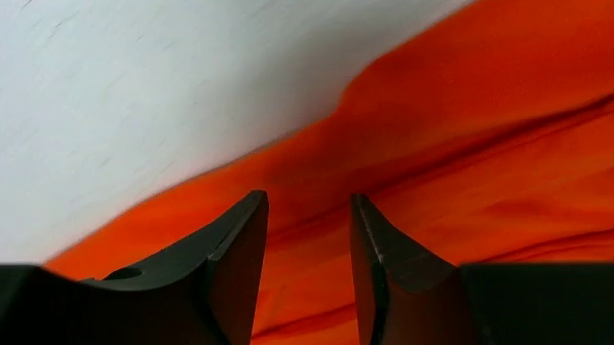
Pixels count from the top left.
distance from fingertips to the orange cloth at pixel (x=493, y=161) - 3.0 inches
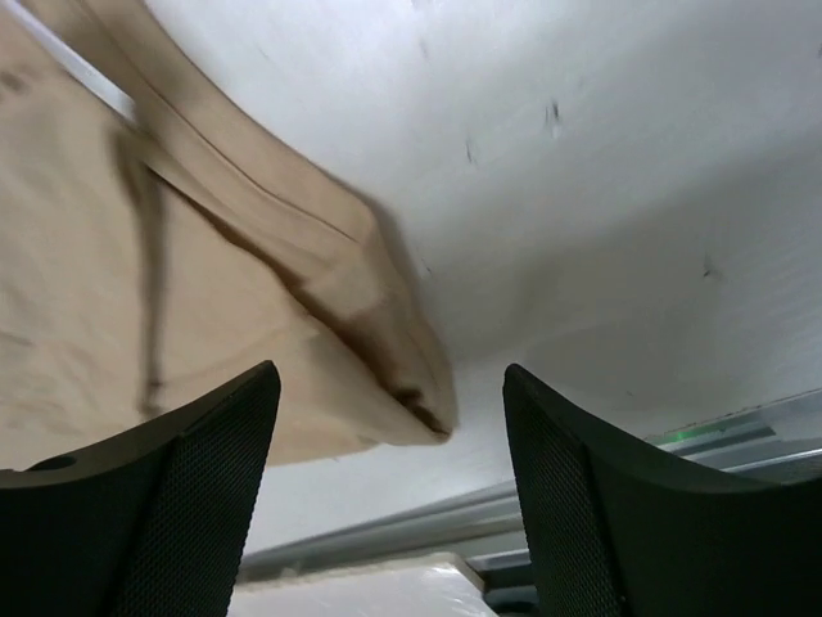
distance from fingertips to the metal rail at pixel (x=498, y=517) - 3.9 inches
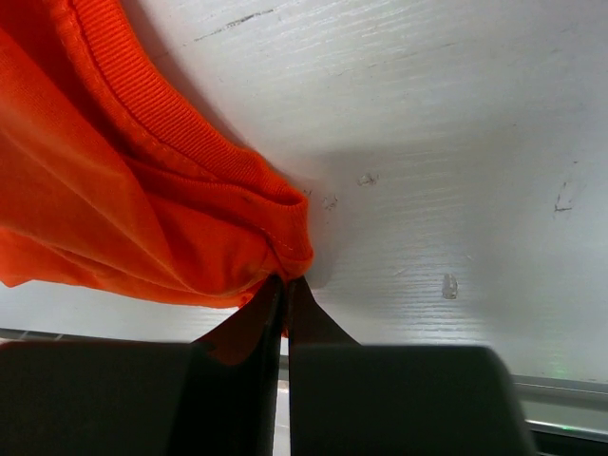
distance from fingertips to the shirt at pixel (x=124, y=218) - 2.5 inches
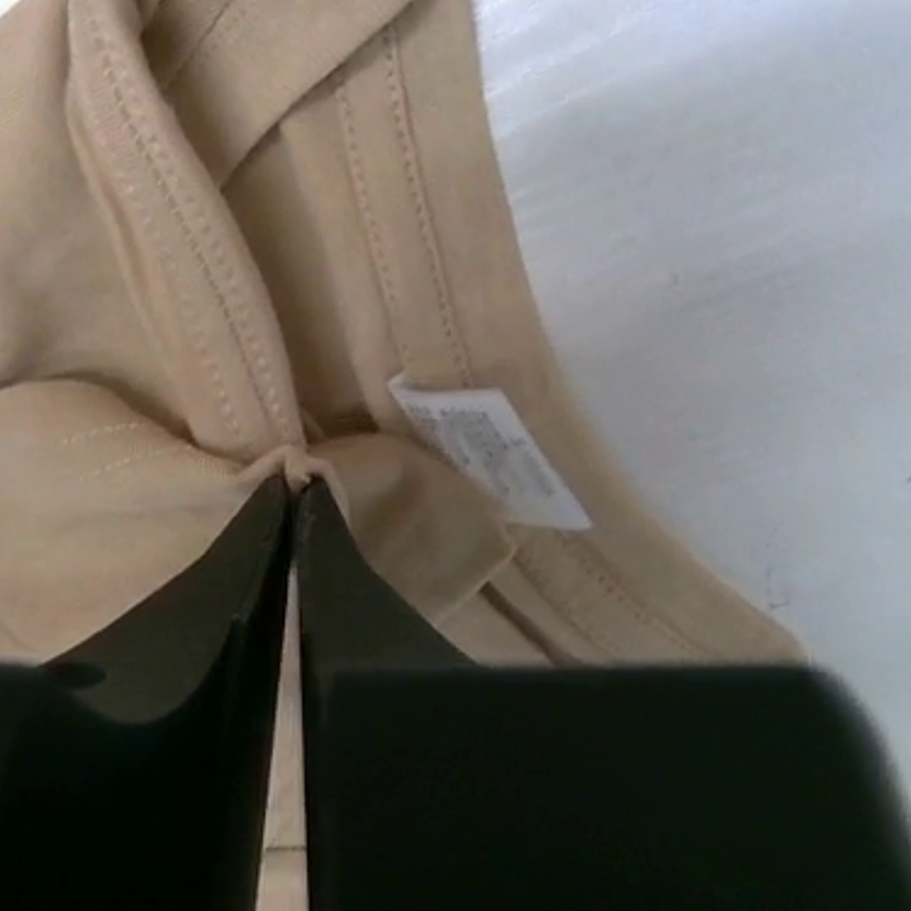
distance from fingertips to the white label - 1.3 inches
